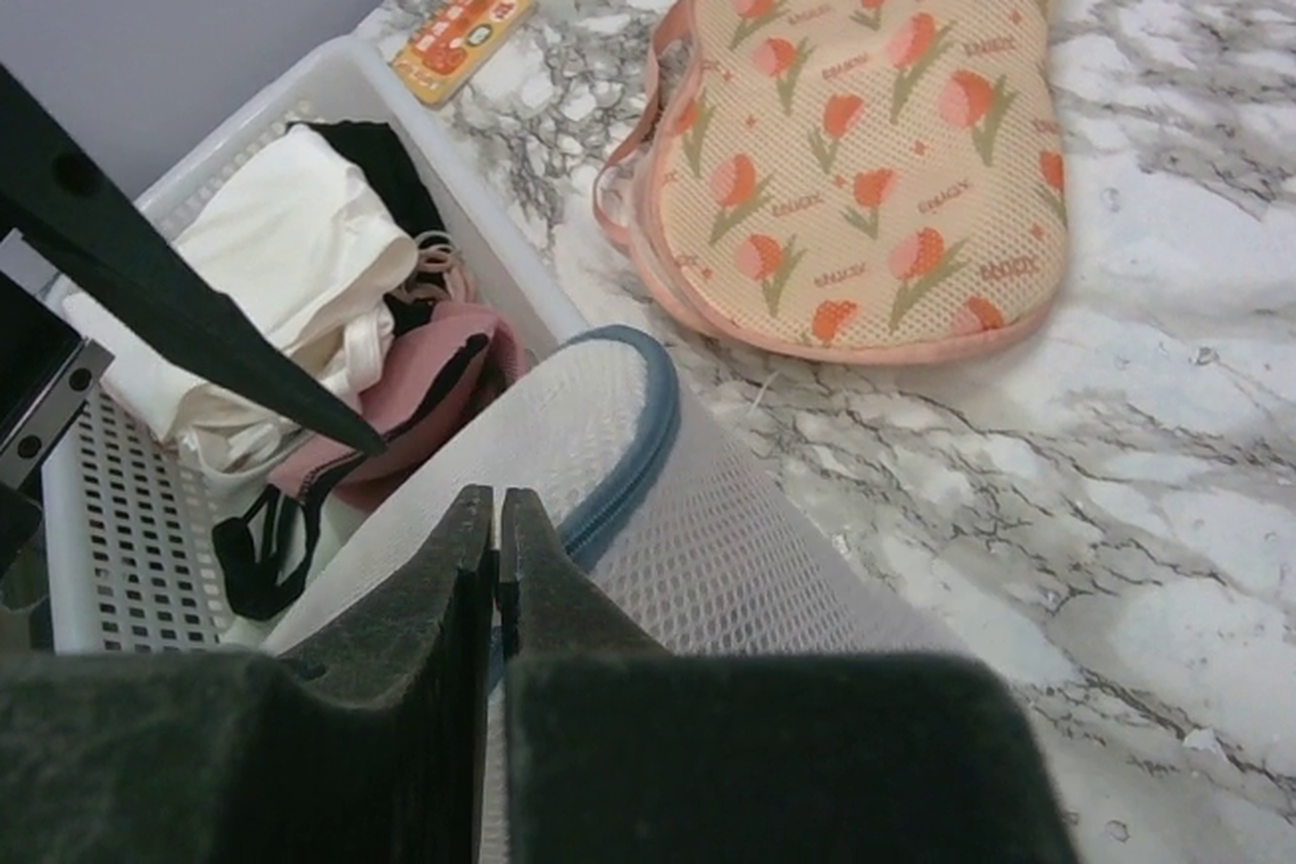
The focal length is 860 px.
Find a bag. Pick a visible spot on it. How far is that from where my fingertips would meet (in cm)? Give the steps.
Where the fingertips would meet: pixel (497, 500), depth: about 14.9 cm
Bag: pixel (843, 234), depth: about 37.9 cm
Ahead = object depth - fingertip depth = 37.9 - 14.9 = 23.0 cm
Right of the fingertips: about 14.2 cm
Down from the fingertips: about -8.9 cm
Distance = sqrt(ahead^2 + right^2 + down^2) = sqrt(23.0^2 + 14.2^2 + (-8.9)^2) = 28.5 cm
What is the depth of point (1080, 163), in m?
0.361
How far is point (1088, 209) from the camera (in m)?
0.350
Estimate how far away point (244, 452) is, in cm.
42.3
